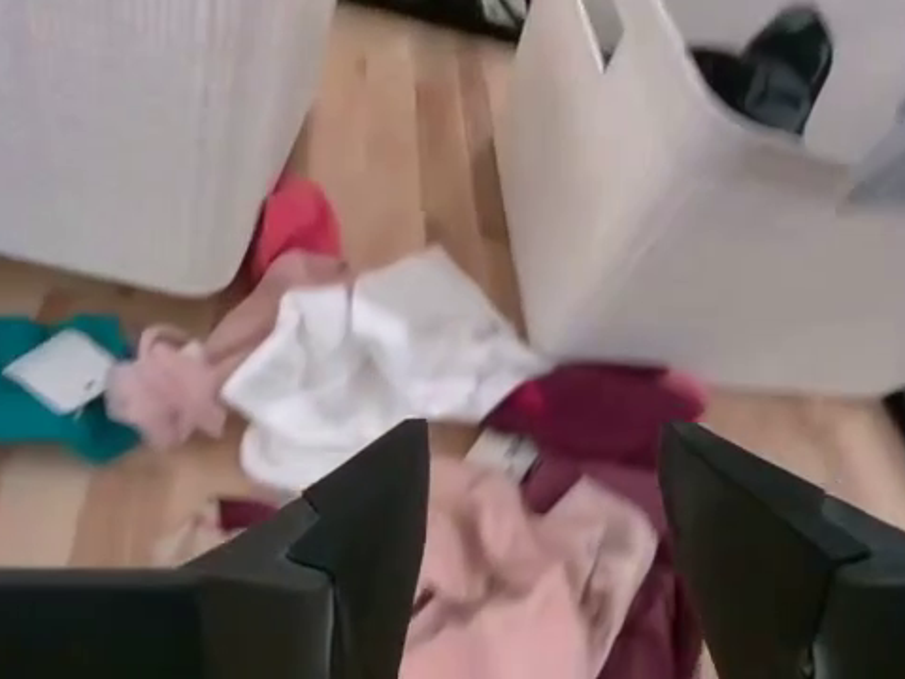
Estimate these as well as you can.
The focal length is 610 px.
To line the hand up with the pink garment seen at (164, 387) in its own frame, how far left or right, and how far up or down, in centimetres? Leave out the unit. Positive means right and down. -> [-15.7, 6.2]
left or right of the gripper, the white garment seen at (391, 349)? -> left
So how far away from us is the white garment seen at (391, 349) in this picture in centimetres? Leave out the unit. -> 33.4
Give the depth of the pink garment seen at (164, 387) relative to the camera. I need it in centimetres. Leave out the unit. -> 28.1
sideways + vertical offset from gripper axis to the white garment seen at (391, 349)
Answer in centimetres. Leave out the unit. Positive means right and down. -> [-6.0, 6.5]
